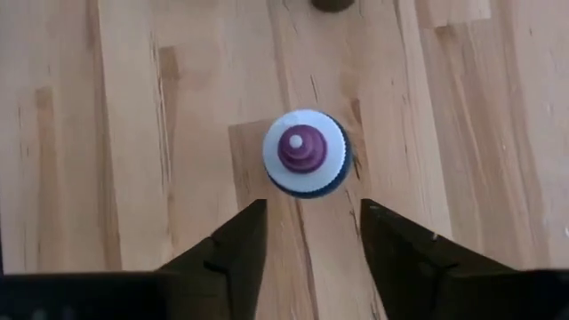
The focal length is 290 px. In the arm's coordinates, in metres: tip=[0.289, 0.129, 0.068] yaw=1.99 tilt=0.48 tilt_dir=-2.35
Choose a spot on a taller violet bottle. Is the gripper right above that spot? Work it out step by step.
Taller violet bottle: pixel (305, 153)
Spot straight below the gripper: (327, 199)
Error right in the picture ≈ -0.001 m
Error up in the picture ≈ 0.019 m
Picture right, in the arm's axes = (cos(yaw), sin(yaw)) = (cos(1.99), sin(1.99)) = (-0.407, 0.913)
Picture up, in the arm's axes = (-sin(yaw), cos(yaw)) = (-0.913, -0.407)
Move = error right * picture right + error up * picture up = -0.001 * (-0.407, 0.913) + 0.019 * (-0.913, -0.407) = (-0.017, -0.009) m
Goal = tip + move = (0.289, 0.129) + (-0.017, -0.009) = (0.272, 0.120) m
Distance to move = sqrt((-0.017)^2 + (-0.009)^2) = 0.019 m
Lined up (within 0.02 m)? 0.019 < 0.02, so yes
